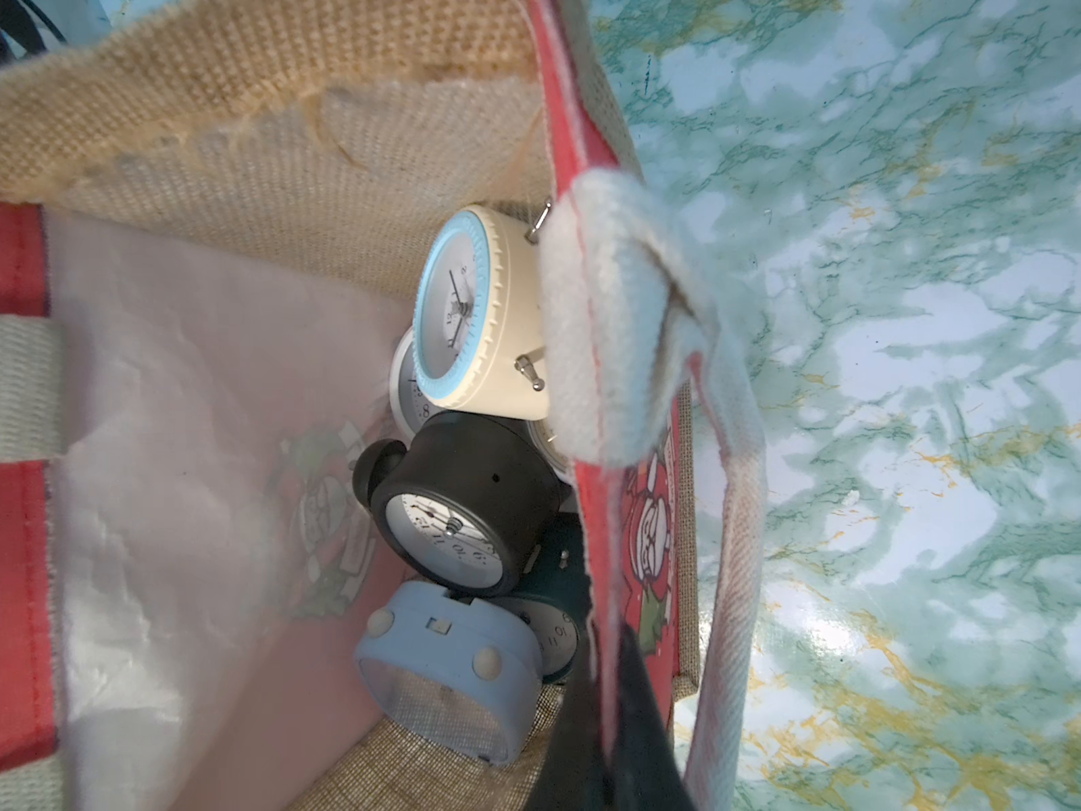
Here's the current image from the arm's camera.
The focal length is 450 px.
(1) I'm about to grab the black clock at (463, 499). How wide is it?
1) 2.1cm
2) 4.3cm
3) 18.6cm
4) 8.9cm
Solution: 4
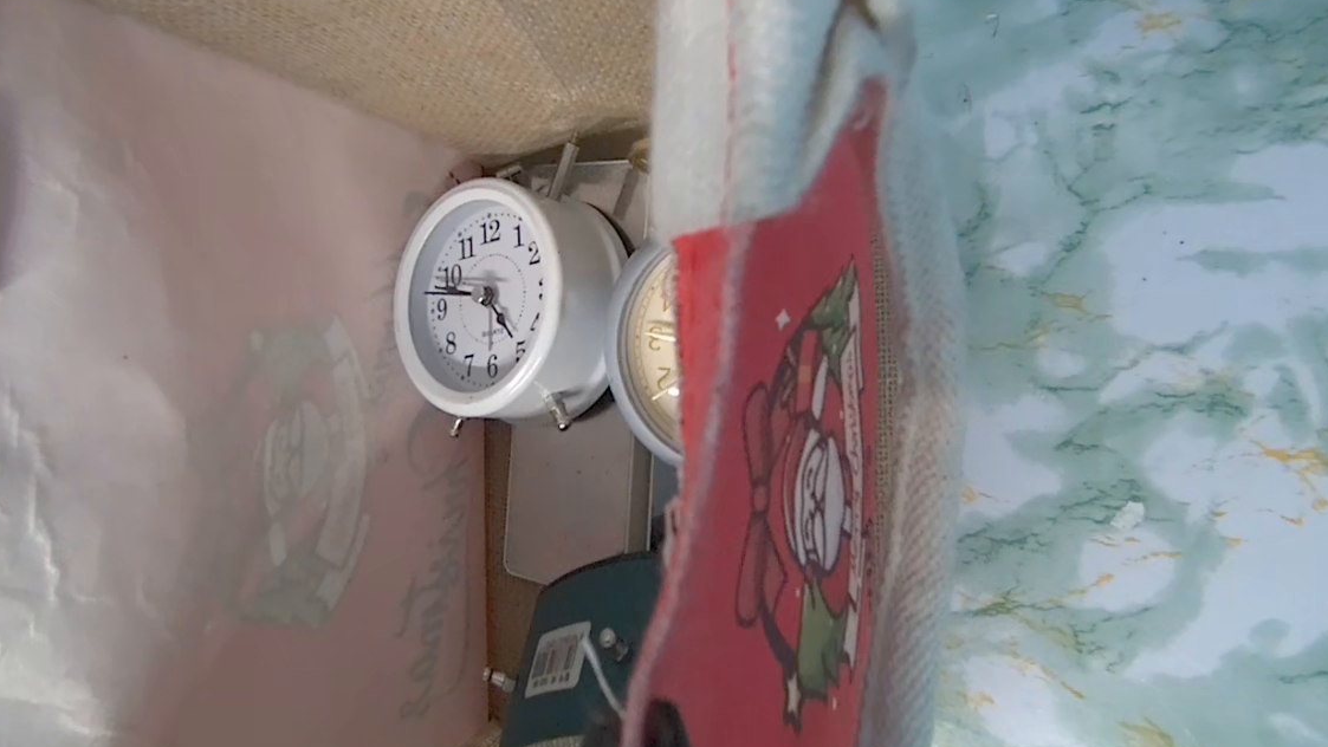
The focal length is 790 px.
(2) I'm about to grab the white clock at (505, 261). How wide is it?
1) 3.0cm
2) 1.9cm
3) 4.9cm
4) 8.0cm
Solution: 4
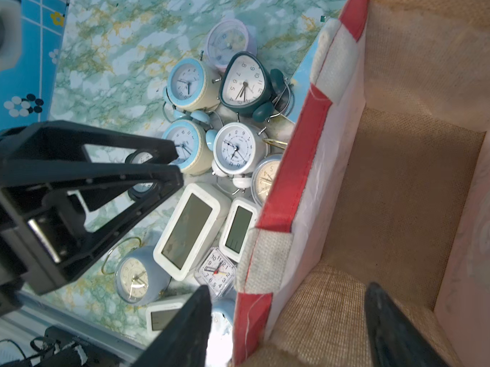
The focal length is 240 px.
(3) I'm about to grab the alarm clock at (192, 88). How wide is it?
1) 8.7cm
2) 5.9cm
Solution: 1
